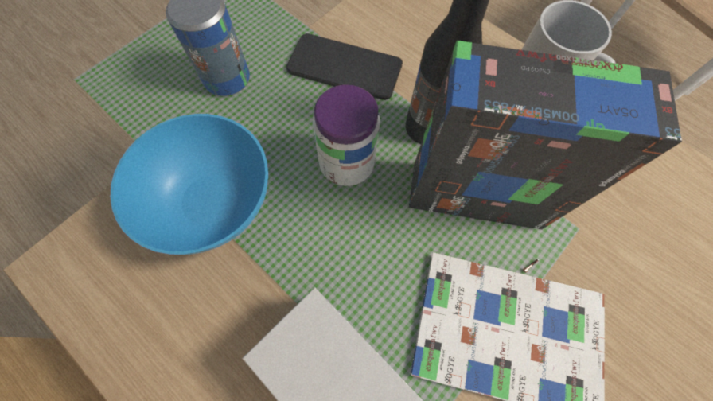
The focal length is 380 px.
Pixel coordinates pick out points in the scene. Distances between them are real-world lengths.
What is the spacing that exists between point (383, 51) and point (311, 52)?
0.11 m

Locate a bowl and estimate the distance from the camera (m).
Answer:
(189, 184), 0.469 m

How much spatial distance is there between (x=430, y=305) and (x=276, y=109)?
324 millimetres

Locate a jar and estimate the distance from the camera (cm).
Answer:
[346,134], 37.1 cm

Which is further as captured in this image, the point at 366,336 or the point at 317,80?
the point at 317,80

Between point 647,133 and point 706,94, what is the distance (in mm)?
1624

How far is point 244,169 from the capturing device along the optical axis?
1.527ft

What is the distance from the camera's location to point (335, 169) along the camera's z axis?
43.3cm

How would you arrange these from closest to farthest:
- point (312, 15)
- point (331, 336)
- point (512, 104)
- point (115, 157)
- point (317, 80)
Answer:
point (512, 104) < point (331, 336) < point (317, 80) < point (115, 157) < point (312, 15)

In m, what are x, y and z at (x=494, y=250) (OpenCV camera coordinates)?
(0.165, 0.059, 0.449)

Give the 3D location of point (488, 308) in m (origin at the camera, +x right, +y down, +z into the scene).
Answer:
(0.145, 0.118, 0.413)

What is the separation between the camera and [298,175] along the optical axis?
0.48 meters

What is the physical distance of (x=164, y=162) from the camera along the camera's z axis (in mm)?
454

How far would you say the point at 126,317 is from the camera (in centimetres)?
41.5

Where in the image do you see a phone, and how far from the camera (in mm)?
(344, 65), 536 mm

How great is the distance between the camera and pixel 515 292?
420 millimetres

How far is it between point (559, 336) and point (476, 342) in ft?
0.30

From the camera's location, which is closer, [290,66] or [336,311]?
[336,311]

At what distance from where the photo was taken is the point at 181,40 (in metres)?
0.44

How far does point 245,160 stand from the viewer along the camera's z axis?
0.46 metres

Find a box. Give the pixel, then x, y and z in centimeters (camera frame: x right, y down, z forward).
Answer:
(537,134), at (13.7, -5.0, 28.5)
